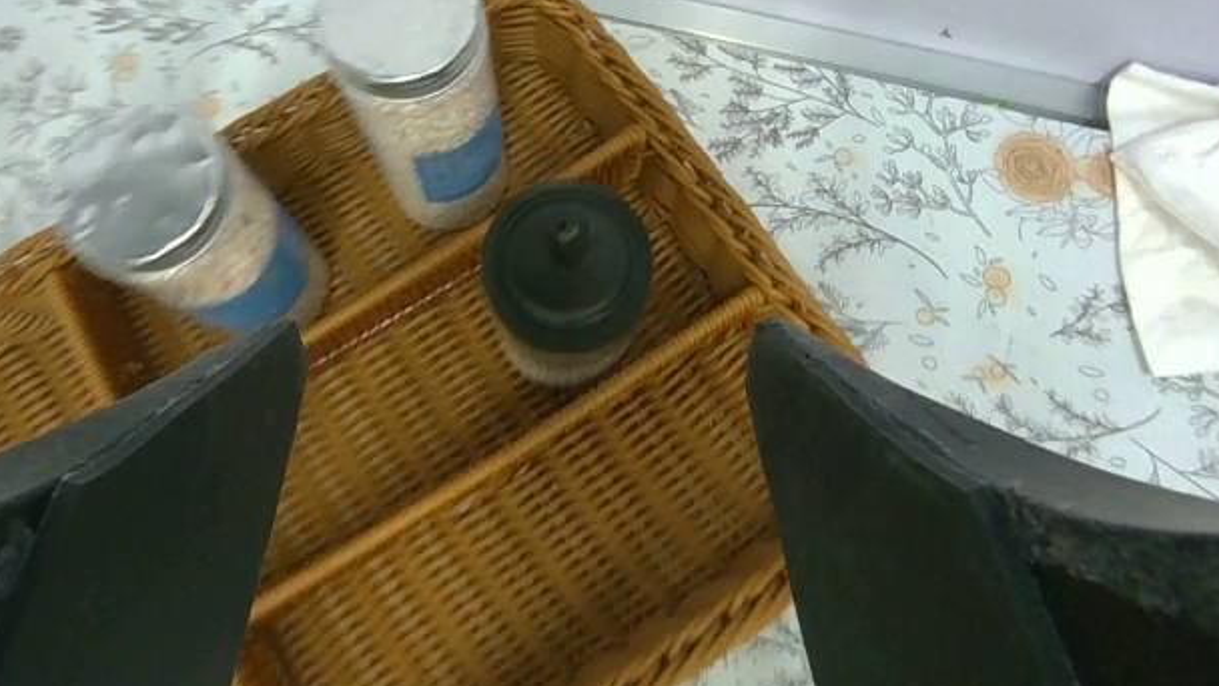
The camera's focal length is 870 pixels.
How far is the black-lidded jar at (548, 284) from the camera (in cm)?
30.9
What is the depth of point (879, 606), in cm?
9.2
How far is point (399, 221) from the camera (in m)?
0.436
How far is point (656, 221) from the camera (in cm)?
43.0
